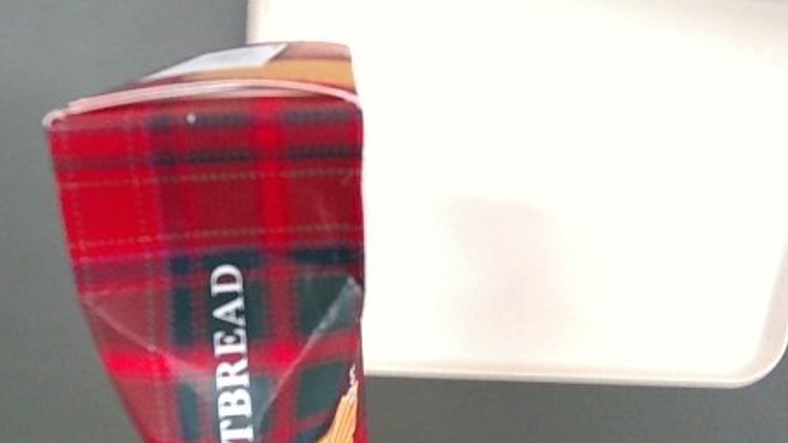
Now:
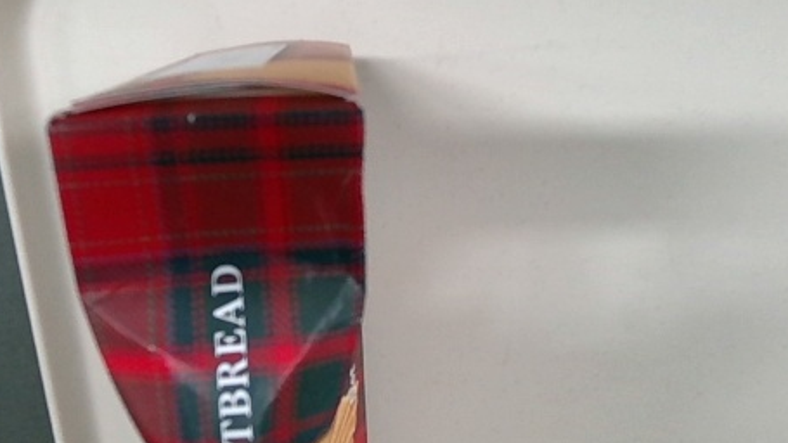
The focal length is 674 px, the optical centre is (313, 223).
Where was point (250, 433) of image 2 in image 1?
moved
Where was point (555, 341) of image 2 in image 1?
[493, 196]
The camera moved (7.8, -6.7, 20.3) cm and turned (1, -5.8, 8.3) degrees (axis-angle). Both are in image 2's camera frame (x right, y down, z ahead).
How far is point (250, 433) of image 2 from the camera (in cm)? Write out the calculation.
Match in image 1: it moved, so can't triangulate
Depth by eye ≈ 9.0 cm
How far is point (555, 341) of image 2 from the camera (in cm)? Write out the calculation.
Match in image 1: (493, 196)
Lens distortion: small
Without the rotation = (493, 196) rotated by (-1, 5.8, -8.3) degrees = (563, 175)
Shift in y = 175 - 341 = -166 px
Pixels from centre = 175 - 223 = -48 px
Depth = (focal length · move down - pixels from centre · move ahead) / shift = (674 · (-6.7) - (-48) · 20.3) / (-166) = (-4515.8 - (-974.4)) / (-166) = -3541.4 / (-166) = 21.3 cm
